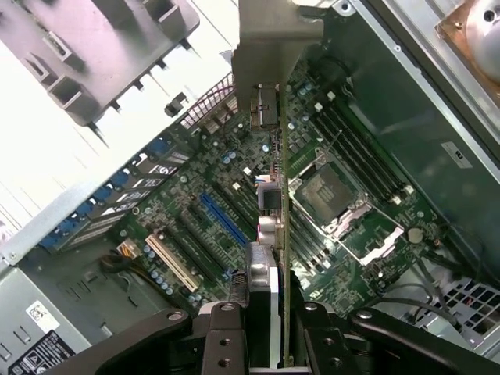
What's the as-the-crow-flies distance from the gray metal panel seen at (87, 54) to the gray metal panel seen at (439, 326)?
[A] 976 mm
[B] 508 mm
B
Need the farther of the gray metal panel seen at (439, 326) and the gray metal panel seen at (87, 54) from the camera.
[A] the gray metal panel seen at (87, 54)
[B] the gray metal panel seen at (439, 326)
A
